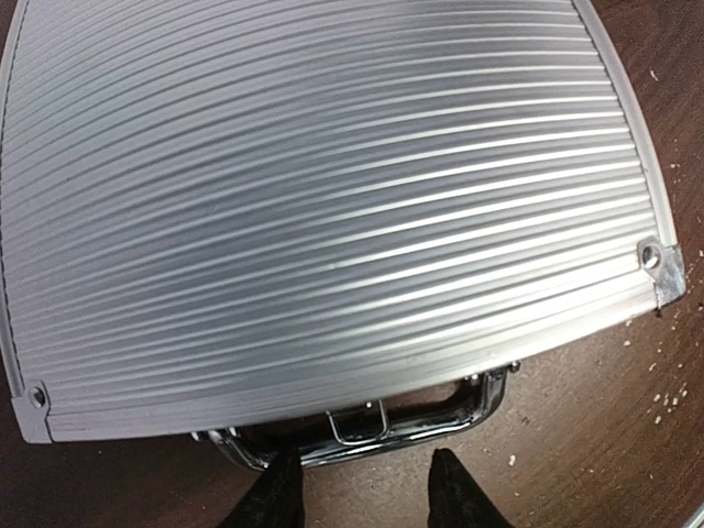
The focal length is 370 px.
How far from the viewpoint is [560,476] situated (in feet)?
0.461

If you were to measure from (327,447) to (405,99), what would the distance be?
0.126 m

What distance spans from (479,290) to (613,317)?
39 mm

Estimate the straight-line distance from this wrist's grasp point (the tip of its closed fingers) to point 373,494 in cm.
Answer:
6.2

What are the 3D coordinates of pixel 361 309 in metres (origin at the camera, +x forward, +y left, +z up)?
(0.078, 0.000, -0.007)

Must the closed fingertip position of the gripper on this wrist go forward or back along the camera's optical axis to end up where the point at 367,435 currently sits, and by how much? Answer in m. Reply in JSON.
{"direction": "forward", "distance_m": 0.043}

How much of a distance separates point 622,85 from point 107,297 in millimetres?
153

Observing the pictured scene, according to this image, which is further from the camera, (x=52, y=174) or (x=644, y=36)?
(x=644, y=36)

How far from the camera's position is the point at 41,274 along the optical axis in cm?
7.7

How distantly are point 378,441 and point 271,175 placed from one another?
10.8cm

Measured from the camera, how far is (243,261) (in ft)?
0.254

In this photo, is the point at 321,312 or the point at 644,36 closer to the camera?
the point at 321,312

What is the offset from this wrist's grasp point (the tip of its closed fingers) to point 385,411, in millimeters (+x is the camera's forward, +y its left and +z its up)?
(44, -8, 0)

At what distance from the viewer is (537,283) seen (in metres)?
0.079

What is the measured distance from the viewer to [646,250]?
0.261 ft

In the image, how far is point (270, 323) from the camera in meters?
0.077

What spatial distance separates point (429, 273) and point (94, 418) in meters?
0.095

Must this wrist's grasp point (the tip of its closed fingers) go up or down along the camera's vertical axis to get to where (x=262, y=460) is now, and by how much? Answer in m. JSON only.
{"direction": "down", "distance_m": 0.022}

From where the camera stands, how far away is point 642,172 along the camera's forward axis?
8.0cm

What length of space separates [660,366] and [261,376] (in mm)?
188

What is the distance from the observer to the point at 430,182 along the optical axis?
7.8cm

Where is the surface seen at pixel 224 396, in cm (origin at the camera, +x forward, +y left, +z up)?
(7.7, 3.1, -2.8)

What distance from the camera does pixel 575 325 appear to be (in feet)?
0.257

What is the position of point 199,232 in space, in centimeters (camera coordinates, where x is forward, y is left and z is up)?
(7.8, 3.6, 1.0)

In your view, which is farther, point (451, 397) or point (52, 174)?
point (451, 397)
